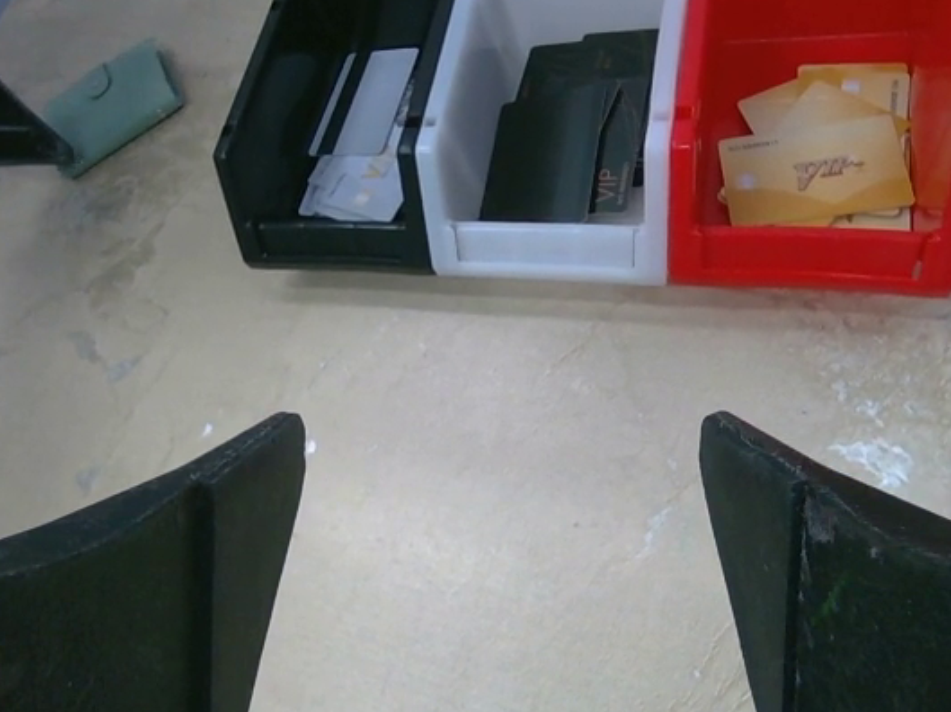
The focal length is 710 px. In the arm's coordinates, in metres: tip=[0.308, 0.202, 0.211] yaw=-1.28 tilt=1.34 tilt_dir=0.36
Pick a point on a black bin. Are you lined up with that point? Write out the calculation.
Black bin: at (337, 9)
Where the gripper would land if it went straight down: (630, 563)
Gap right in the image ≈ -0.147 m
Gap up in the image ≈ 0.334 m
Image right, in the arm's axes = (cos(yaw), sin(yaw)) = (cos(-1.28), sin(-1.28)) = (0.287, -0.958)
Image up, in the arm's axes = (-sin(yaw), cos(yaw)) = (0.958, 0.287)
Move = gap right × image right + gap up × image up = -0.147 × (0.287, -0.958) + 0.334 × (0.958, 0.287) = (0.278, 0.237) m
New position = tip + move = (0.308, 0.202) + (0.278, 0.237) = (0.586, 0.439) m
Distance to move = √(0.278² + 0.237²) = 0.365 m
Lined up (within 0.02 m)? 0.365 ≥ 0.02, so no
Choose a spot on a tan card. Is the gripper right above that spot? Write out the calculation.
Tan card: at (844, 168)
Where the gripper would land if it went straight down: (630, 563)
Gap right in the image ≈ 0.124 m
Gap up in the image ≈ 0.182 m
Image right, in the arm's axes = (cos(yaw), sin(yaw)) = (cos(-1.28), sin(-1.28)) = (0.287, -0.958)
Image up, in the arm's axes = (-sin(yaw), cos(yaw)) = (0.958, 0.287)
Move = gap right × image right + gap up × image up = 0.124 × (0.287, -0.958) + 0.182 × (0.958, 0.287) = (0.210, -0.067) m
New position = tip + move = (0.308, 0.202) + (0.210, -0.067) = (0.518, 0.135) m
Distance to move = √(0.210² + (-0.067)²) = 0.220 m
Lined up (within 0.02 m)? 0.220 ≥ 0.02, so no
